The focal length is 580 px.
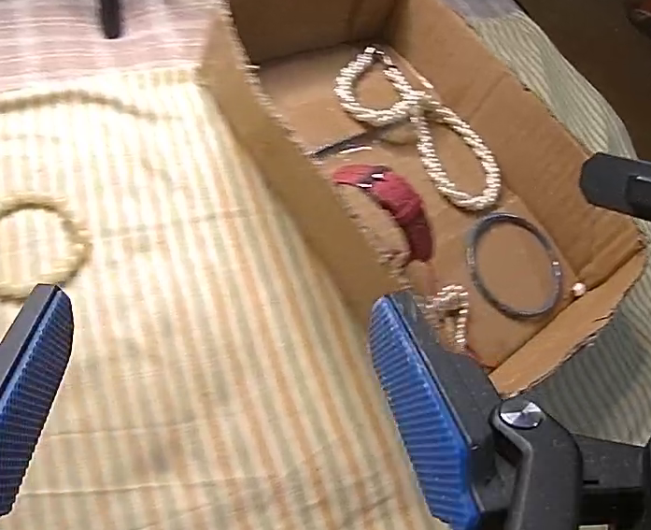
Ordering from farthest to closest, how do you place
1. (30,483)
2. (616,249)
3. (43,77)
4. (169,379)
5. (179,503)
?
1. (616,249)
2. (43,77)
3. (169,379)
4. (179,503)
5. (30,483)

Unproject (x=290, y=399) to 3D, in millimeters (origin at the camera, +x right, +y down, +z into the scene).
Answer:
(-15, 64, 267)

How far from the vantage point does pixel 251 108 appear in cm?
28.3

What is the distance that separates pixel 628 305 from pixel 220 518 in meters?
0.31

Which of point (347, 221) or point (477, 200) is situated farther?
point (477, 200)

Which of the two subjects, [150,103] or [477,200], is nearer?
[150,103]

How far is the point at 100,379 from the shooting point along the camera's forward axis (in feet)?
0.79

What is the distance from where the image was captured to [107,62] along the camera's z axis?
1.071 feet

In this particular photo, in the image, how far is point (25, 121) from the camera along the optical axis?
0.28 metres

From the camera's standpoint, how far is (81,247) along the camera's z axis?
26.3 centimetres

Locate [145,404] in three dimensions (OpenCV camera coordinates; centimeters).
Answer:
(-7.6, 6.4, 24.2)

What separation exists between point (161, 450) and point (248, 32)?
0.24 meters

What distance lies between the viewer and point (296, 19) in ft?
1.15

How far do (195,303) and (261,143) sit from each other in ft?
0.30

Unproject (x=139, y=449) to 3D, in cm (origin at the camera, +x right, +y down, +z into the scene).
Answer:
(-7.6, 8.2, 23.2)

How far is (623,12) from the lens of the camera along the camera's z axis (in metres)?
1.53

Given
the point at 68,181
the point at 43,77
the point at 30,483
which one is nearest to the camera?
the point at 30,483

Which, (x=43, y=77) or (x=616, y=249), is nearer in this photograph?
(x=43, y=77)

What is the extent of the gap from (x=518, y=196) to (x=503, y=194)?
13 millimetres

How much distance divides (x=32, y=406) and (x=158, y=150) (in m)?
0.23

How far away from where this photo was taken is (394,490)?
0.866ft

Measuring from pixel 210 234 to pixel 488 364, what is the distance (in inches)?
6.54

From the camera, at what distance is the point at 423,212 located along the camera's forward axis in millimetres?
274
